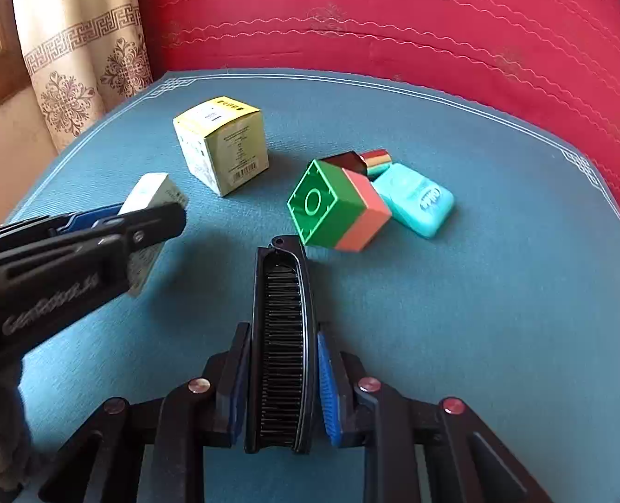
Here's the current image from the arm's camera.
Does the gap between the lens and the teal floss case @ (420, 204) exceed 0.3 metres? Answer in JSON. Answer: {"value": false}
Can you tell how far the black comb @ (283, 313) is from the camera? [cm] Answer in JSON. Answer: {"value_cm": 11.8}
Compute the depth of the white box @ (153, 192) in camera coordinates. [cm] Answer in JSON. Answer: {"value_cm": 12.7}
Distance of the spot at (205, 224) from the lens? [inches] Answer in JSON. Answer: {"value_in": 6.8}
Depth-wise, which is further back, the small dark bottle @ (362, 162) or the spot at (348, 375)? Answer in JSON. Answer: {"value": "small dark bottle @ (362, 162)"}
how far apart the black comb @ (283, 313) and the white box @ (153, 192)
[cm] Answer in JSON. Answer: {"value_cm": 8.8}
